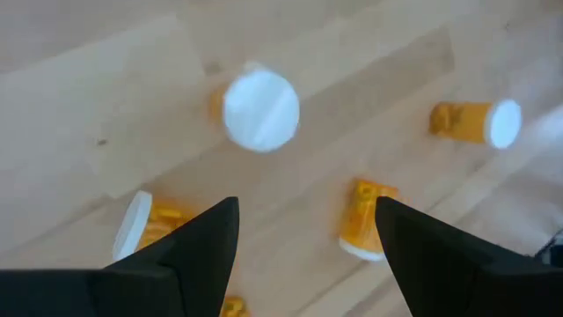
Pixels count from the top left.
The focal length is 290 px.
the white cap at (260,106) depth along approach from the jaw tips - 0.061 m.
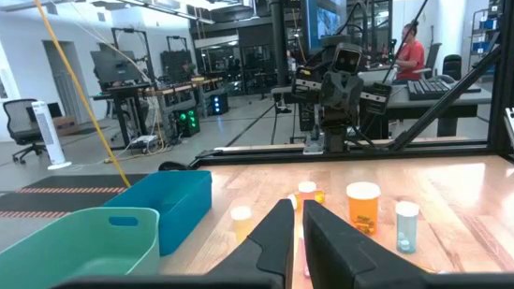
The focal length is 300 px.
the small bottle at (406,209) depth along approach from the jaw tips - 0.234 m.
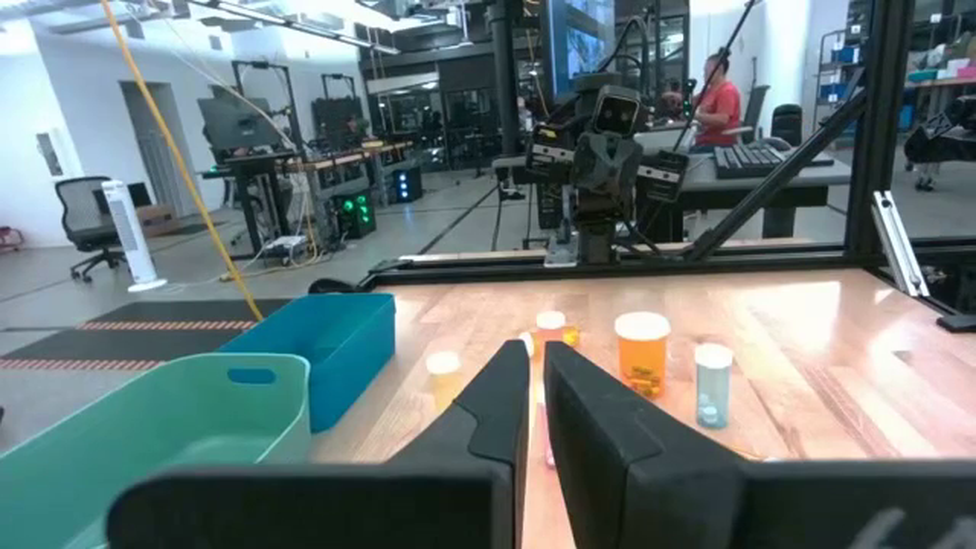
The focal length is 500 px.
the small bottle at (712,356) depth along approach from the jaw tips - 0.233 m.
